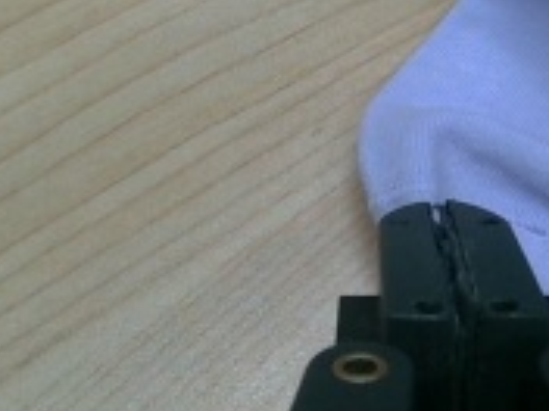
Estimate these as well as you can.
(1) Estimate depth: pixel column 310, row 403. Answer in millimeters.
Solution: Roughly 66mm.
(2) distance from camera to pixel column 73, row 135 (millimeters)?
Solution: 135mm or so.
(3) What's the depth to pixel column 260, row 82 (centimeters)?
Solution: The camera is 13.9cm from pixel column 260, row 82.
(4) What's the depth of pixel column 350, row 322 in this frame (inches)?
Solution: The depth is 3.4in.
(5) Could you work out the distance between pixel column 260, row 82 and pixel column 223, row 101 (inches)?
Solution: I get 0.3in.
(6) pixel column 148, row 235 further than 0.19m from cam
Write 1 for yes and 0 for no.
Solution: 0
